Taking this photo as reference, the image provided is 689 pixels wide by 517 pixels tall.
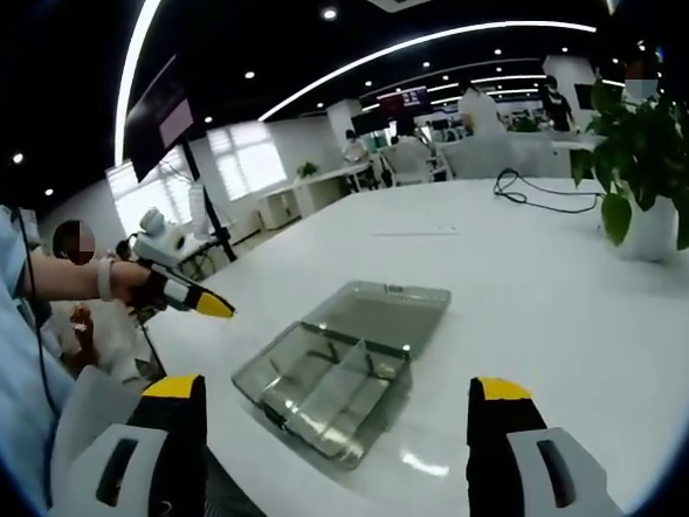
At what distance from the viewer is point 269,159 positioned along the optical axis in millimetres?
5202

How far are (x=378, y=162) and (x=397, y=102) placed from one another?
1.575 meters

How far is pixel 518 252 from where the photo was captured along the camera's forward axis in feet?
1.183

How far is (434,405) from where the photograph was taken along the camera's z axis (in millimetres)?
188

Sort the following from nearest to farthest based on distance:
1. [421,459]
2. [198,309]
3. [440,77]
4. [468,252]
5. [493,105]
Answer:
[421,459], [198,309], [468,252], [493,105], [440,77]

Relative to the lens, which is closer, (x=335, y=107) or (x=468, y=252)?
(x=468, y=252)

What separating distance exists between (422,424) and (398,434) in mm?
24

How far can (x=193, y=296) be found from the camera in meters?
0.275

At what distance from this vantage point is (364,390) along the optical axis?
23.0 centimetres

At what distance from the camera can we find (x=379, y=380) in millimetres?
235

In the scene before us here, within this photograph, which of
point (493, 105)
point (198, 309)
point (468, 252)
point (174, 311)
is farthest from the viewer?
point (493, 105)

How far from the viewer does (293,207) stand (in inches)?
201.08

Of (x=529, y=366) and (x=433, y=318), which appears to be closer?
(x=529, y=366)

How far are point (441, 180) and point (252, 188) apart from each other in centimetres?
417.2

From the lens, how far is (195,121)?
2.039 ft

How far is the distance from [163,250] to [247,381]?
0.209 m

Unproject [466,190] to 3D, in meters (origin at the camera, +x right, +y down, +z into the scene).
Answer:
(0.454, -0.259, 0.821)

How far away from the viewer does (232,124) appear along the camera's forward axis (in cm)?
448.3

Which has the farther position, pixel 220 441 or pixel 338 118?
pixel 338 118

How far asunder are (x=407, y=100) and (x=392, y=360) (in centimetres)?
284.7

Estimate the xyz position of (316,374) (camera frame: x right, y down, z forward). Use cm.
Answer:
(-3.3, 13.7, 26.8)

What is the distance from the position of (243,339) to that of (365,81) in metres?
5.858

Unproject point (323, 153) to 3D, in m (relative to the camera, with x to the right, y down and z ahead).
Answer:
(-0.543, -2.781, 6.135)
